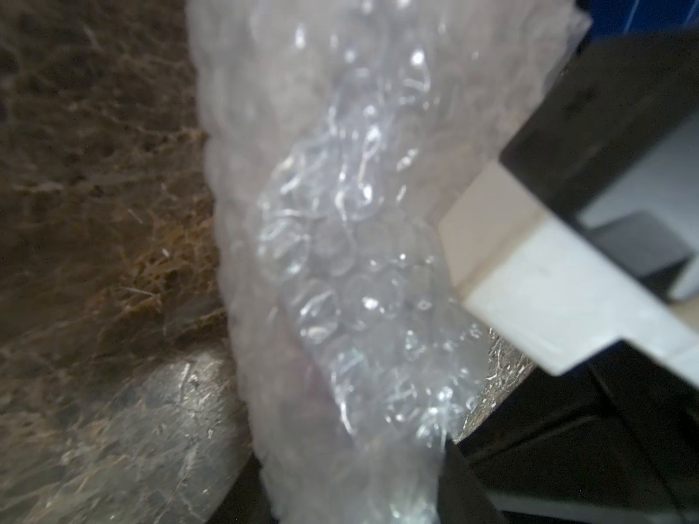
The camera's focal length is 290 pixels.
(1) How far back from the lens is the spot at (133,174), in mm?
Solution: Approximately 82 mm.
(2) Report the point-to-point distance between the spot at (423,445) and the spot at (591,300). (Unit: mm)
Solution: Approximately 48 mm.
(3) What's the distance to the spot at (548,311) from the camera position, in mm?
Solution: Approximately 50 mm.
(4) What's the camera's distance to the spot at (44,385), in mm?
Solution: Approximately 84 mm.
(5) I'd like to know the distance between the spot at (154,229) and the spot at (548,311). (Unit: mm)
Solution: Approximately 101 mm.
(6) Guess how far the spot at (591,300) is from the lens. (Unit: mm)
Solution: Approximately 47 mm.
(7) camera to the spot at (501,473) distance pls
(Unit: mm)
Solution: Approximately 95 mm.
